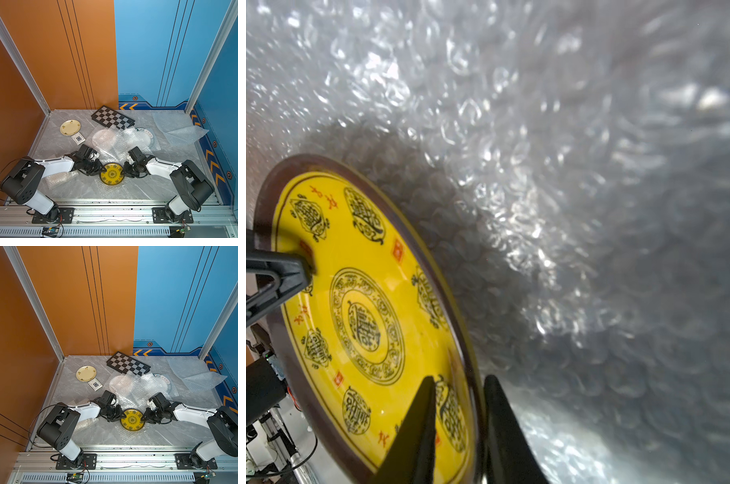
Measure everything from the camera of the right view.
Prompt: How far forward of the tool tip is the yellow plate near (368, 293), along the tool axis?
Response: Only counting the approach direction, the yellow plate near (368, 293) is forward of the fingertip plane by 44 mm.

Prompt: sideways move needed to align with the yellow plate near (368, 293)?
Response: The side-to-side move that centers the gripper on the yellow plate near (368, 293) is 45 mm left.

